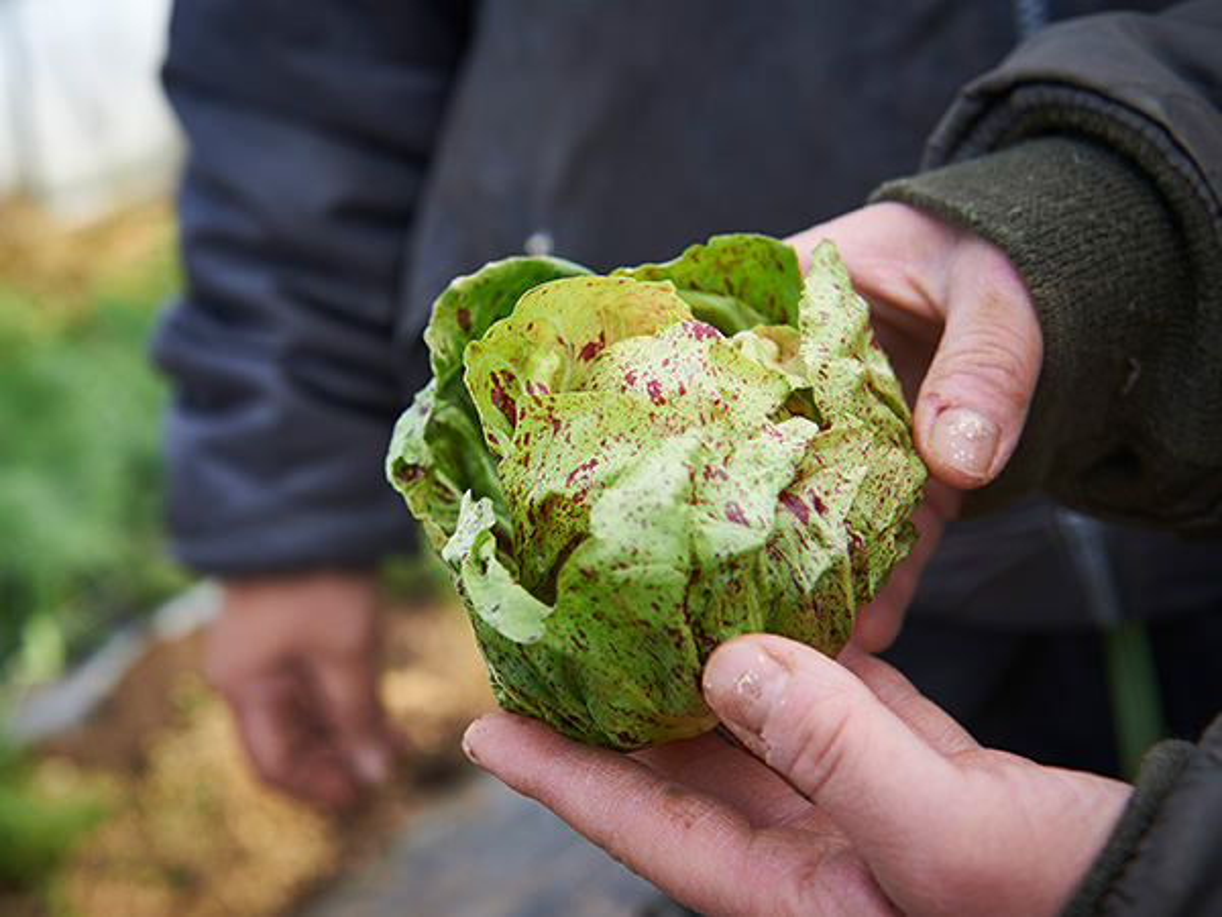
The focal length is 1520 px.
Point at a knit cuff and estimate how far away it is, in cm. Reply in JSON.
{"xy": [1074, 298], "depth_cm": 33.0}
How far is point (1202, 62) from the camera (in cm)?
34.0
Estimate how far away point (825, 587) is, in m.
0.307
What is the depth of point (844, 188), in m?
0.422
